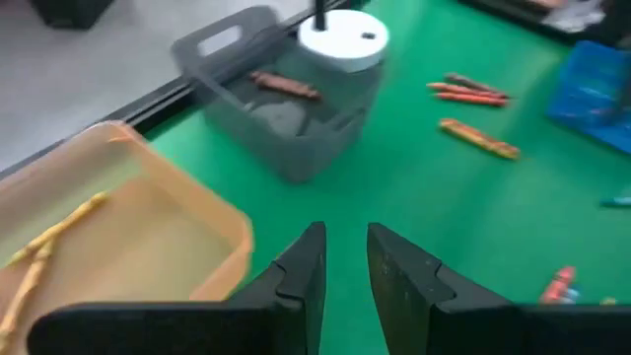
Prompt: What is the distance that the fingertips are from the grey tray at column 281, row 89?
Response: 33.7 cm

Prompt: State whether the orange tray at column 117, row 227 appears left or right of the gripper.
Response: Left

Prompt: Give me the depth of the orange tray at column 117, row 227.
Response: 29.9 cm

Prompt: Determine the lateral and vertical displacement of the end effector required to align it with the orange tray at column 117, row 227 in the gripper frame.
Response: Left by 20.0 cm, then down by 8.8 cm

